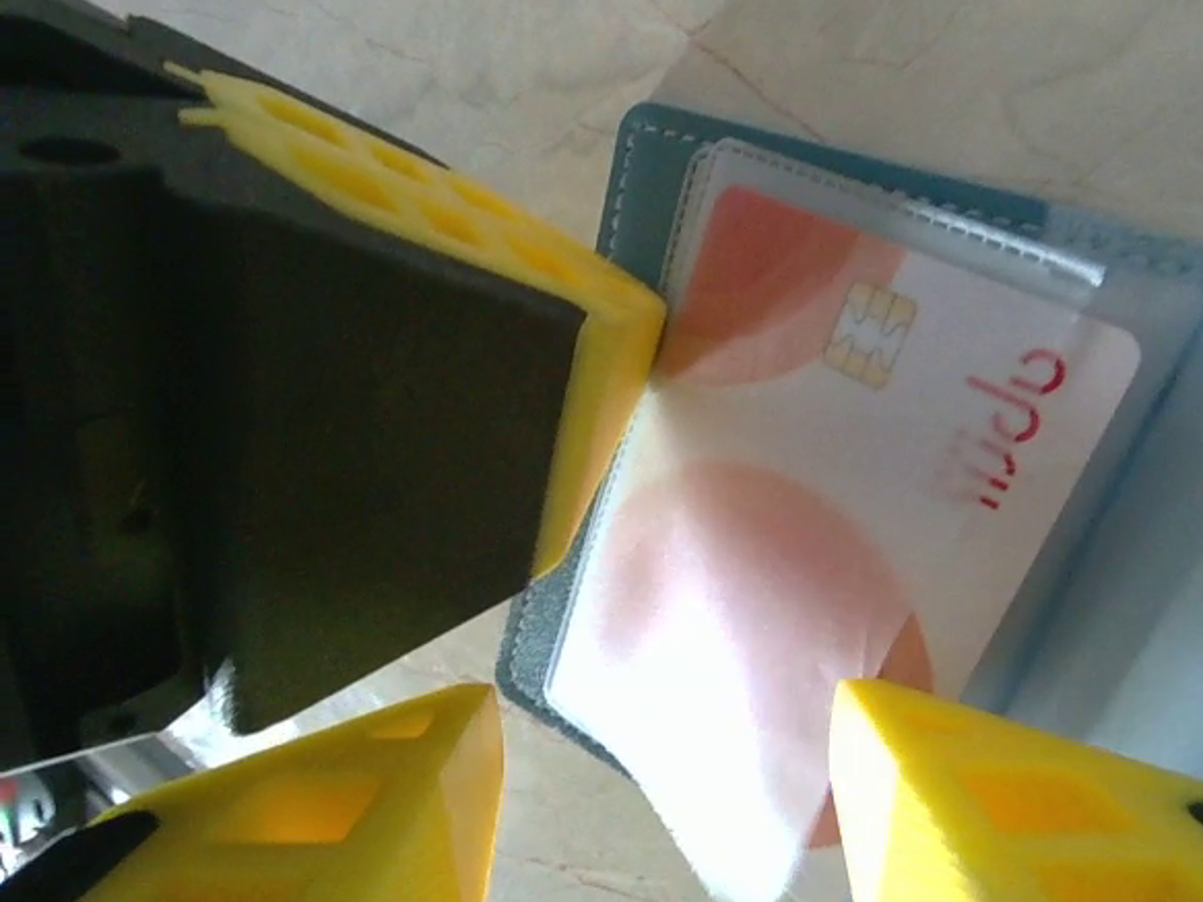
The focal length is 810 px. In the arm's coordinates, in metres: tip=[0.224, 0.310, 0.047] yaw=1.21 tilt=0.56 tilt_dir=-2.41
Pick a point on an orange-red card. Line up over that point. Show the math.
Orange-red card: at (826, 457)
Going straight down, the gripper lands at: (743, 639)
Error right in the picture ≈ 0.010 m
Error up in the picture ≈ 0.026 m
Picture right, in the arm's axes = (cos(yaw), sin(yaw)) = (cos(1.21), sin(1.21)) = (0.353, 0.936)
Picture up, in the arm's axes = (-sin(yaw), cos(yaw)) = (-0.936, 0.353)
Move = error right × picture right + error up × picture up = 0.010 × (0.353, 0.936) + 0.026 × (-0.936, 0.353) = (-0.021, 0.019) m
Target = tip + move = (0.224, 0.310) + (-0.021, 0.019) = (0.203, 0.329) m
Length of the move = √((-0.021)² + 0.019²) = 0.028 m
Lined up to begin with (within 0.02 m)? 0.028 ≥ 0.02, so no
